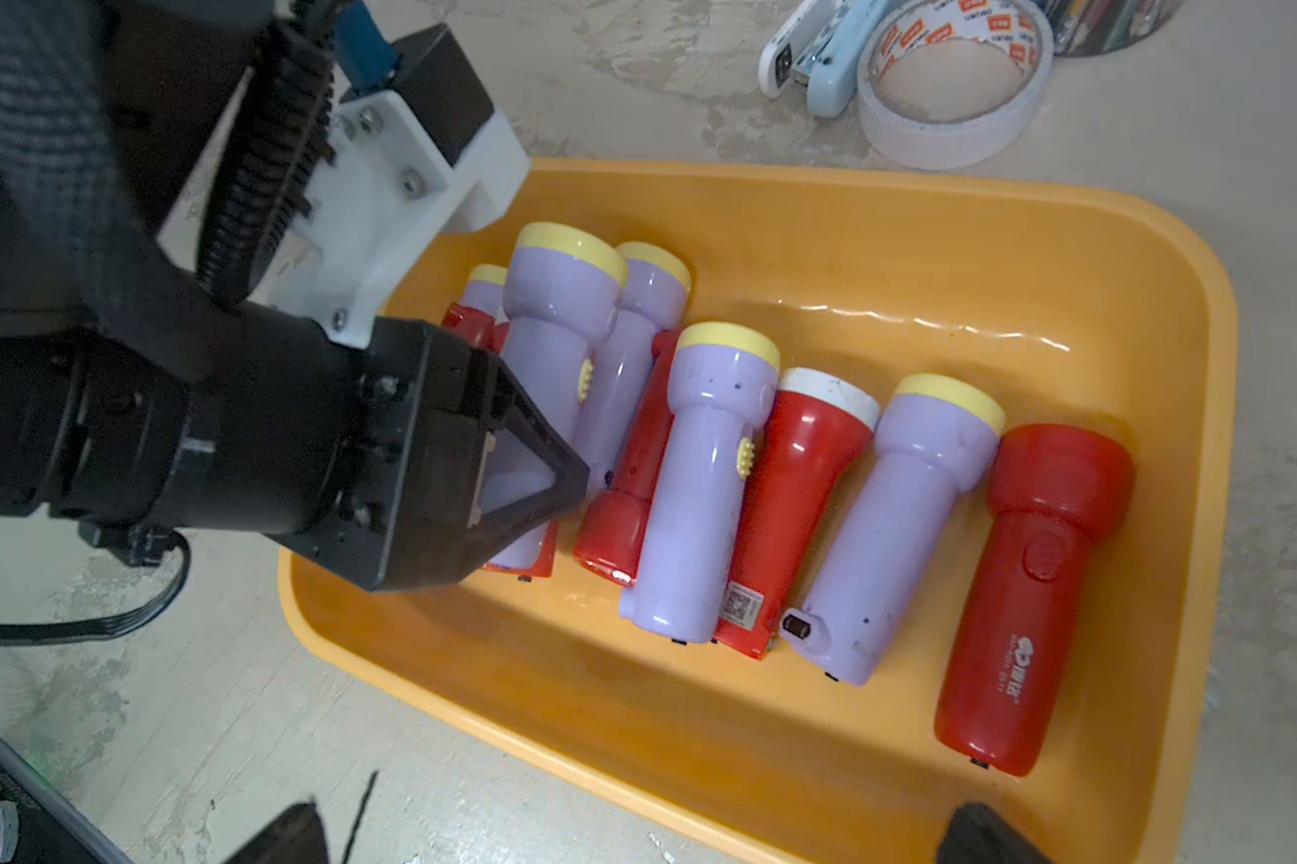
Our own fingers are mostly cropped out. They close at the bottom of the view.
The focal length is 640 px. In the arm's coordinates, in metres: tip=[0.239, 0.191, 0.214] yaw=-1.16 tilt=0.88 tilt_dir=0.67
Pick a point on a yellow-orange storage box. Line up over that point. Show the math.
Yellow-orange storage box: pixel (724, 810)
Spot straight below the gripper: (771, 795)
Offset right in the image ~ -0.014 m
Offset up in the image ~ -0.004 m
Image right, in the arm's axes = (cos(yaw), sin(yaw)) = (cos(-1.16), sin(-1.16)) = (0.399, -0.917)
Image up, in the arm's axes = (-sin(yaw), cos(yaw)) = (0.917, 0.399)
Move = offset right * image right + offset up * image up = -0.014 * (0.399, -0.917) + (-0.004) * (0.917, 0.399) = (-0.009, 0.011) m
Goal = tip + move = (0.239, 0.191) + (-0.009, 0.011) = (0.230, 0.202) m
Length of the move = sqrt((-0.009)**2 + 0.011**2) = 0.014 m
Lined up before moving (within 0.02 m)? 0.014 < 0.02, so yes
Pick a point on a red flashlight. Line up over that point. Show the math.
Red flashlight: pixel (1034, 593)
Spot straight below the gripper: (771, 795)
Offset right in the image ~ 0.102 m
Offset up in the image ~ 0.066 m
Image right, in the arm's axes = (cos(yaw), sin(yaw)) = (cos(-1.16), sin(-1.16)) = (0.399, -0.917)
Image up, in the arm's axes = (-sin(yaw), cos(yaw)) = (0.917, 0.399)
Move = offset right * image right + offset up * image up = 0.102 * (0.399, -0.917) + 0.066 * (0.917, 0.399) = (0.101, -0.067) m
Goal = tip + move = (0.239, 0.191) + (0.101, -0.067) = (0.340, 0.124) m
Length of the move = sqrt(0.101**2 + (-0.067)**2) = 0.121 m
Lined up before moving (within 0.02 m)? 0.121 >= 0.02, so no
